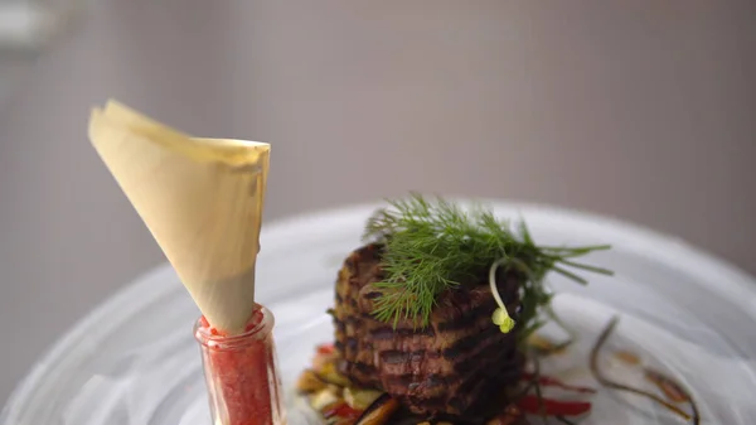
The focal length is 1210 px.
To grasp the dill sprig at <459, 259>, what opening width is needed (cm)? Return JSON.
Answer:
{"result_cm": 4.2}
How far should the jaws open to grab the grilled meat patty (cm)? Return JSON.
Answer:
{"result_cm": 6.5}
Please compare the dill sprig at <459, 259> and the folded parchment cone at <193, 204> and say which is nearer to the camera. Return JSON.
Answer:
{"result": "folded parchment cone"}
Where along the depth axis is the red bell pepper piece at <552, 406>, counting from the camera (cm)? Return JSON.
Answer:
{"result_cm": 42.3}
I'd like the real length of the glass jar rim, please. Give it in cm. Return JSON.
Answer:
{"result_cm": 2.6}
